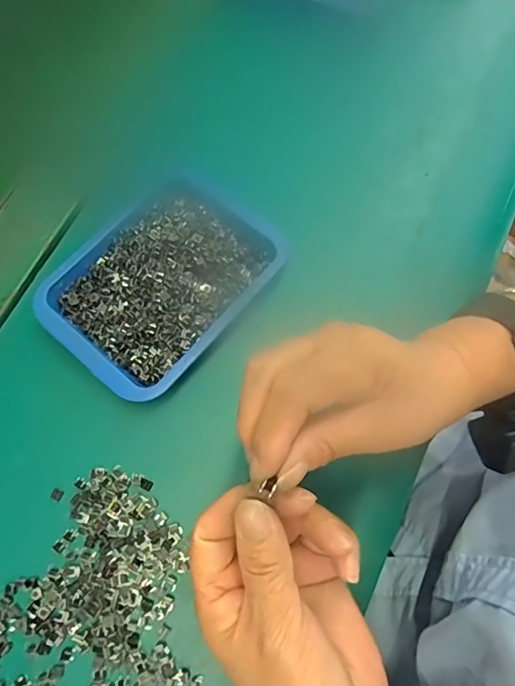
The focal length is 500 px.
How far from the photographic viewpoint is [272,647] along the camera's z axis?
204 mm

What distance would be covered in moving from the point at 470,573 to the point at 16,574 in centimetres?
27.6

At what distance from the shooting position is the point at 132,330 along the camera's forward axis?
335 millimetres

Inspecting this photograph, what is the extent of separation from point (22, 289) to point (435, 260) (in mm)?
305

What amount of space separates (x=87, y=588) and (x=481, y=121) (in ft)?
1.458

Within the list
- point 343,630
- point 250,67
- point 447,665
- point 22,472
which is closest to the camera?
point 343,630

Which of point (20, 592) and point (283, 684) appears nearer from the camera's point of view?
point (283, 684)

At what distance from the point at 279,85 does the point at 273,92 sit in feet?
0.035

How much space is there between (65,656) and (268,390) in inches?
8.38

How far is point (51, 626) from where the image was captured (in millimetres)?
292

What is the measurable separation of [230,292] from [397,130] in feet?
0.693

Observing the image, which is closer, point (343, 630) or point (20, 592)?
point (343, 630)

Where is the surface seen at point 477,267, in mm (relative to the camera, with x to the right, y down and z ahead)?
(161, -56, 364)

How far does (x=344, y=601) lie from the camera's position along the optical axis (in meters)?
0.246

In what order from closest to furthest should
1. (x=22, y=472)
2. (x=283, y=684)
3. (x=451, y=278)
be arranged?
(x=283, y=684), (x=22, y=472), (x=451, y=278)

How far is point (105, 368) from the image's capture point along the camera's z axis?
0.323m

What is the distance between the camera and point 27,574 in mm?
304

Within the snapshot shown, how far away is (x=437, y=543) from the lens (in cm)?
39.6

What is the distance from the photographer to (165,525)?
1.019 feet

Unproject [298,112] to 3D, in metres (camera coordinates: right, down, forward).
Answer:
(0.041, -0.229, 0.493)

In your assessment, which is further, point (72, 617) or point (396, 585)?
point (396, 585)

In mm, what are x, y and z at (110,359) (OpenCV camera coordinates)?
(-98, 11, 333)

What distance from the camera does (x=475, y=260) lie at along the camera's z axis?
1.202 ft
